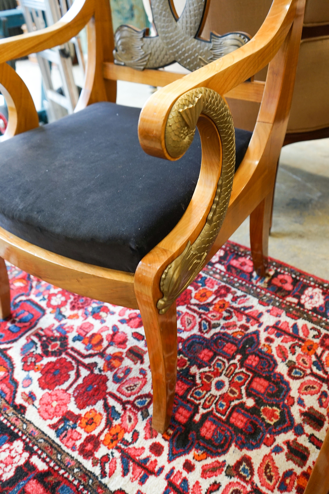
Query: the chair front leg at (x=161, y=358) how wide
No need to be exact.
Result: 54 mm
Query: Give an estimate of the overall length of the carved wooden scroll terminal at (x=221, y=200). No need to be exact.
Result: 407 mm
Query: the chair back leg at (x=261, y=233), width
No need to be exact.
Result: 53 mm
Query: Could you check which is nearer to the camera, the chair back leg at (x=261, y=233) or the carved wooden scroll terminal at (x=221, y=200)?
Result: the carved wooden scroll terminal
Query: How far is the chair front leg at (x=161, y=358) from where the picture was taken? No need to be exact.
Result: 1065 mm
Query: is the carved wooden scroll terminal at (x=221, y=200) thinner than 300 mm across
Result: yes
